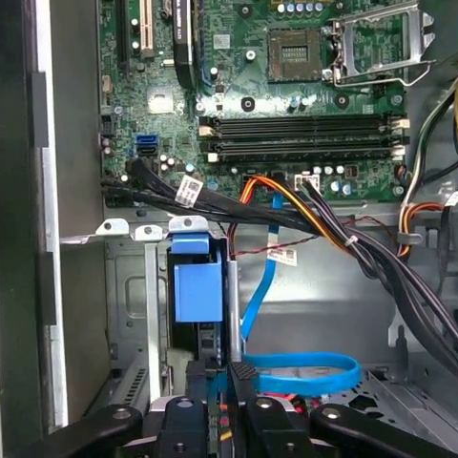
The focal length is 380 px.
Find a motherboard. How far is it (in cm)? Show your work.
Location: (222, 93)
Edge pixels: (101, 100), (404, 100)
Apparent size = 404 − 101 = 303 px
Physical size ≈ 24.4 cm
Distance = focal length × physical size ÷ apparent size = 380 × 24.4 ÷ 303 = 30.6 cm
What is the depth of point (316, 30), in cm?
30.2
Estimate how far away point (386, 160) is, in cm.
30.5
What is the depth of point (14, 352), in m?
0.16
